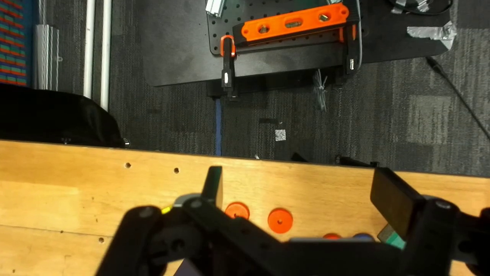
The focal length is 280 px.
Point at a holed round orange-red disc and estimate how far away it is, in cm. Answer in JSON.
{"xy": [280, 219], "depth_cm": 42.3}
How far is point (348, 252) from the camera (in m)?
0.091
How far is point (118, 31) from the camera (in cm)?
134.4
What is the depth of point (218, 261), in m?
0.096
